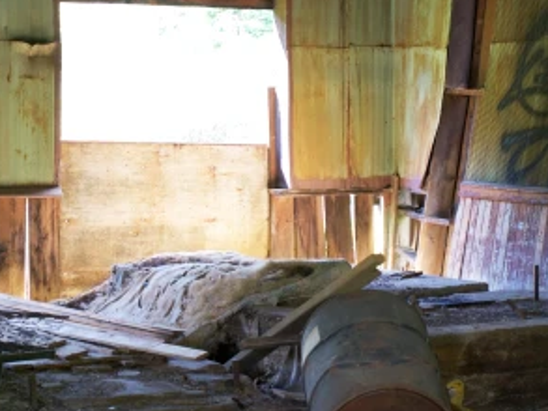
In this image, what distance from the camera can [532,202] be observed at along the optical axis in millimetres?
11182

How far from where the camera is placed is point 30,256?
37.9 ft

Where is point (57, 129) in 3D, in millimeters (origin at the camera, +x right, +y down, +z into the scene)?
(-2001, -699, 11722)

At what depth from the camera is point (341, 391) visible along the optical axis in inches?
251

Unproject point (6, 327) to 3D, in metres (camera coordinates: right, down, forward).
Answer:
(-1.84, 0.84, 8.76)

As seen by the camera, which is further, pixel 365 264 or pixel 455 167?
pixel 455 167

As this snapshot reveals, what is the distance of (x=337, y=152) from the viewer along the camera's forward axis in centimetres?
1298

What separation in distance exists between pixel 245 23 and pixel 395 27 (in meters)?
8.53

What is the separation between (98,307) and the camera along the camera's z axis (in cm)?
1036

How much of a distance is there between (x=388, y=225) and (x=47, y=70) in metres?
3.86

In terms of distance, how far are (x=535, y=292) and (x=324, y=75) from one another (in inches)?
153

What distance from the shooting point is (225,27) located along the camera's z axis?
21374 mm

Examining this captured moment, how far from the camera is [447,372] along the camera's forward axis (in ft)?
27.2

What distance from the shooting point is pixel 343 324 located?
6.79 meters

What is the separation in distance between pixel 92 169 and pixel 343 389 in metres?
6.26

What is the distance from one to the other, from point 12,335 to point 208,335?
51.3 inches

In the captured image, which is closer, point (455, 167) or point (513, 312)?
point (513, 312)

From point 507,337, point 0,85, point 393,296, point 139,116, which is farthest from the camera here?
point 139,116

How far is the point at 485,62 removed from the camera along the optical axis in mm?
11996

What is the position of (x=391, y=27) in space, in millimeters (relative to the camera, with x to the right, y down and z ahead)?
(1219, -1852, 13249)

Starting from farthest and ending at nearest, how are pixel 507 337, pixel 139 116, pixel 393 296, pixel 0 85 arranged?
pixel 139 116 > pixel 0 85 > pixel 507 337 > pixel 393 296

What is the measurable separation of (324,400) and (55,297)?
18.7 ft

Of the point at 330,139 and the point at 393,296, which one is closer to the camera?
the point at 393,296
